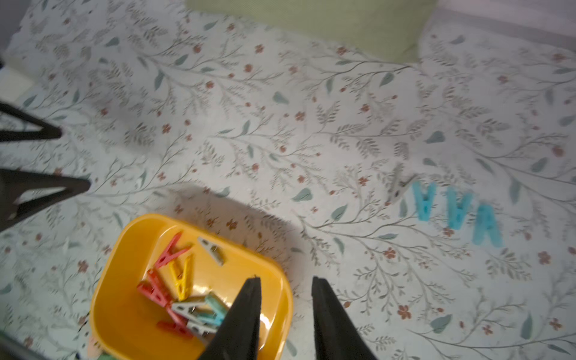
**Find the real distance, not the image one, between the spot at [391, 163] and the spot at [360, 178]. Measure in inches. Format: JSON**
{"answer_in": 2.1}

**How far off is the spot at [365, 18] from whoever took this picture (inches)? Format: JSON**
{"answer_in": 10.8}

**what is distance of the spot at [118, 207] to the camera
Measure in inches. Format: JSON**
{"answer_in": 13.6}

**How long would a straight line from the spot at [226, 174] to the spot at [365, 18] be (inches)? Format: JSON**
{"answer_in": 11.6}

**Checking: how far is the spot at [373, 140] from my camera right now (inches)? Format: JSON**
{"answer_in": 12.9}

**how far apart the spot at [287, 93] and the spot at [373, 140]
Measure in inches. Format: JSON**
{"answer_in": 6.4}

